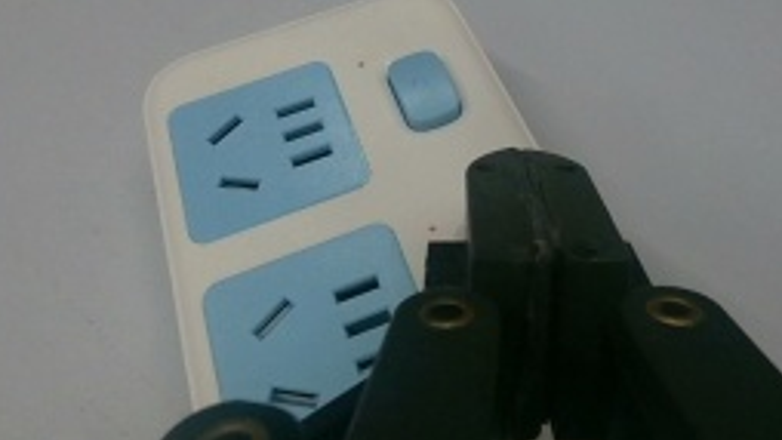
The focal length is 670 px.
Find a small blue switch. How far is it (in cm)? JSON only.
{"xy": [423, 87], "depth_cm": 13.2}
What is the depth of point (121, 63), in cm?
18.2
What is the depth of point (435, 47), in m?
0.14
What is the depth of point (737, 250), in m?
0.14
